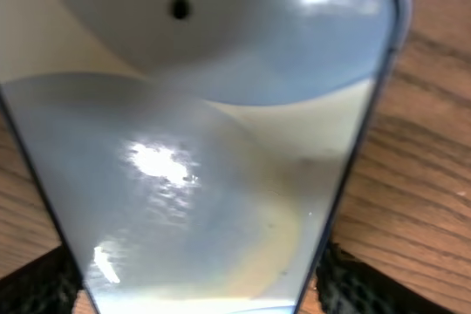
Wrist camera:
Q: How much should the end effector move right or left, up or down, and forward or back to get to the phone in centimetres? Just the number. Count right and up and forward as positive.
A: -0.3, +5.5, -0.9
